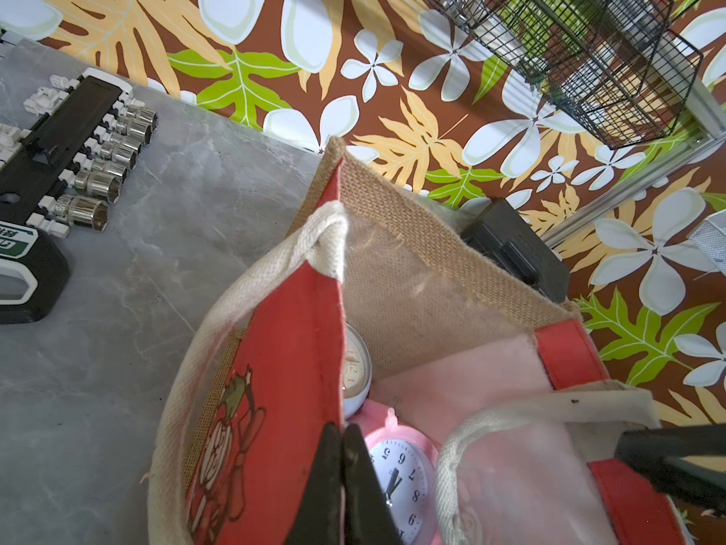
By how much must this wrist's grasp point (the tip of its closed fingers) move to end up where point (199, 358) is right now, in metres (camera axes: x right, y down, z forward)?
(-0.064, -0.015, 0.032)

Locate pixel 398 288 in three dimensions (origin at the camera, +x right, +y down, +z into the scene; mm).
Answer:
(24, 11, 222)

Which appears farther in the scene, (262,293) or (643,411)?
(643,411)

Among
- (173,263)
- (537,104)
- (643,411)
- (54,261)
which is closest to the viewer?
(643,411)

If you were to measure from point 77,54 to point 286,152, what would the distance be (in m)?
0.312

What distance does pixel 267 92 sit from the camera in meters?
0.487

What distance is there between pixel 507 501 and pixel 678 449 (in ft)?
0.403

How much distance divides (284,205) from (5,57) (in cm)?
35.7

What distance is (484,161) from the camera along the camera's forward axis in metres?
0.683

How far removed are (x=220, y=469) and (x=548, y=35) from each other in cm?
64.4

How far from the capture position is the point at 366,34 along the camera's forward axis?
44.7 centimetres

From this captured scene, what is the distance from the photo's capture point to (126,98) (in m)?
0.365

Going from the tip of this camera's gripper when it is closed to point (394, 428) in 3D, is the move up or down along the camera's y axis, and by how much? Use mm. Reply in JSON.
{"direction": "down", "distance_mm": 64}

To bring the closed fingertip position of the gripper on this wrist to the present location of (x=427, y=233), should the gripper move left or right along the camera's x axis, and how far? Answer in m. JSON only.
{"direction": "right", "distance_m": 0.043}

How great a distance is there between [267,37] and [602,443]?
0.549 meters

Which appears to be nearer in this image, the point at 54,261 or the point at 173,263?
the point at 54,261

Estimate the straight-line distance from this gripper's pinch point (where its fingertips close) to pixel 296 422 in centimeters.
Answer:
2.0

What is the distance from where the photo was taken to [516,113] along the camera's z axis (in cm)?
59.9

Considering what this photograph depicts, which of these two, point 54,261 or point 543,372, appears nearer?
point 543,372

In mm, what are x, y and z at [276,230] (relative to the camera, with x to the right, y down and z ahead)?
(-123, -55, 418)

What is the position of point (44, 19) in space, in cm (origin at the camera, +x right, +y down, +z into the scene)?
(-41.6, -30.9, 36.2)

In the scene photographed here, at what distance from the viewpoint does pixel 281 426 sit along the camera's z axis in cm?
11.2

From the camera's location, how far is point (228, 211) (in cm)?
38.8

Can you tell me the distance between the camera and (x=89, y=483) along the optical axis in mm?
209

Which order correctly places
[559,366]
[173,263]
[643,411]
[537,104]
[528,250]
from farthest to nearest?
[528,250] → [537,104] → [173,263] → [559,366] → [643,411]

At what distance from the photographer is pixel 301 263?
126 millimetres

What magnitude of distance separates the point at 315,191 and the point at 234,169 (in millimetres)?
330
